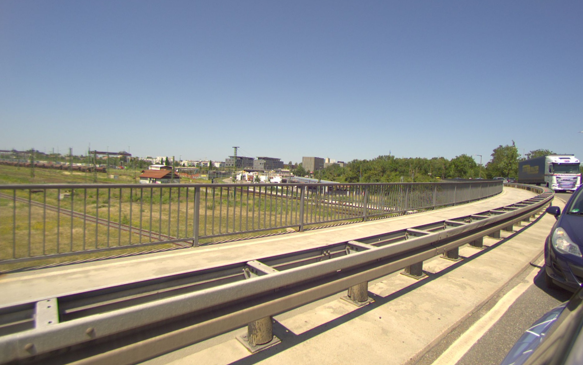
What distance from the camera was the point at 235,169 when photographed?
76.2 metres

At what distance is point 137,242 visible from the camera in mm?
36466

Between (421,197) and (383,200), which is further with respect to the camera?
(421,197)

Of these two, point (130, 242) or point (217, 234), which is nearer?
point (130, 242)

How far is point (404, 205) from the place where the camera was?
9580mm

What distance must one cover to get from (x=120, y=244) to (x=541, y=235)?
1503 inches

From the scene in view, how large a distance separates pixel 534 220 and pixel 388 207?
4.94 m

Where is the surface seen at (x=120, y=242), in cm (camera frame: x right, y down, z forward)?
(-2014, 676, 3608)

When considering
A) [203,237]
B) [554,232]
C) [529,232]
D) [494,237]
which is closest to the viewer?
[554,232]

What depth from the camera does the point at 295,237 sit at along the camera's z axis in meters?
43.3

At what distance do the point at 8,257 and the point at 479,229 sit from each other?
39.0 metres

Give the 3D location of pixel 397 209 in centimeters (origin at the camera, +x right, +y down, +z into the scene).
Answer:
(319, 79, 929)

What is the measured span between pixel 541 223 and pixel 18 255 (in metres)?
40.3

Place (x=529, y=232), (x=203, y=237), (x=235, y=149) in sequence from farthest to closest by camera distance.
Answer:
(x=235, y=149)
(x=203, y=237)
(x=529, y=232)

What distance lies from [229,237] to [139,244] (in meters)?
10.7

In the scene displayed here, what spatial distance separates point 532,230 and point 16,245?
1752 inches

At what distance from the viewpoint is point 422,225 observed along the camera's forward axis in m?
7.89

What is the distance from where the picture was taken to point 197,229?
146 ft

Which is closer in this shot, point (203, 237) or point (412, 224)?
point (412, 224)

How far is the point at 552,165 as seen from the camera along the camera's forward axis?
34.3 metres

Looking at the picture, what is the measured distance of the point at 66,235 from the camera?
38157 millimetres

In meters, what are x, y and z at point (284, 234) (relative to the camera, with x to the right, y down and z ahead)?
(-1.01, 7.22, 44.60)

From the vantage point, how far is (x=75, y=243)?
115 ft
